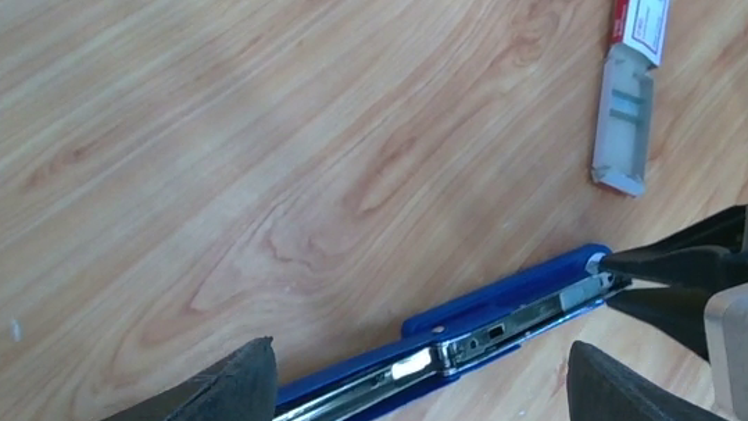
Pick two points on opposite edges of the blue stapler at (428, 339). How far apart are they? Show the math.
Real size ~ 3.5 cm
Endpoints: (417, 315), (449, 382)
Size in the image = sqrt((449 - 417)**2 + (382 - 315)**2) = 74 px
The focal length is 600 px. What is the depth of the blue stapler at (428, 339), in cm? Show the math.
Depth = focal length * real size / size in the image = 600 * 3.5 / 74 = 28.4 cm
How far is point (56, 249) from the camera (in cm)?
20.7
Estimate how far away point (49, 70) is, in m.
0.204
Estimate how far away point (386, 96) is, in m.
0.279
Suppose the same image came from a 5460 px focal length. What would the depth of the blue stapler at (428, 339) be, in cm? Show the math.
Depth = focal length * real size / size in the image = 5460 * 3.5 / 74 = 258.2 cm
